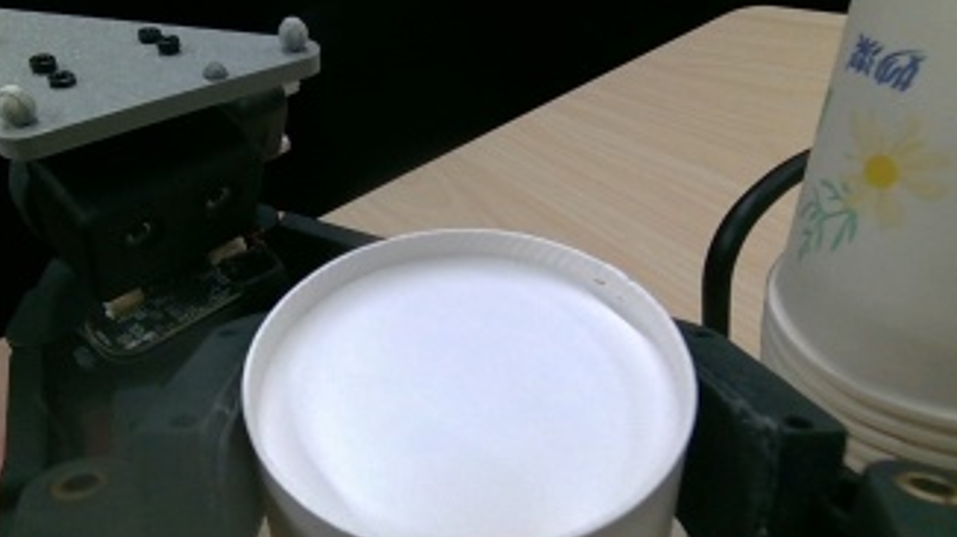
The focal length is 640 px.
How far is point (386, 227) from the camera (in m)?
0.44
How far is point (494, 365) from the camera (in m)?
0.08
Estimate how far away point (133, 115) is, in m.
0.11
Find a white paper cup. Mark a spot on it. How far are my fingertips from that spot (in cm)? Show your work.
Where the fingertips would meet: at (451, 356), depth ≈ 11.2 cm
White paper cup: at (468, 380), depth ≈ 8.0 cm
Ahead = object depth − fingertip depth = 8.0 − 11.2 = -3.2 cm
Right of the fingertips ≈ 0.0 cm
Down from the fingertips ≈ 0.1 cm
Total distance = √(ahead² + right² + down²) = √((-3.2)² + 0.0² + 0.1²) = 3.2 cm
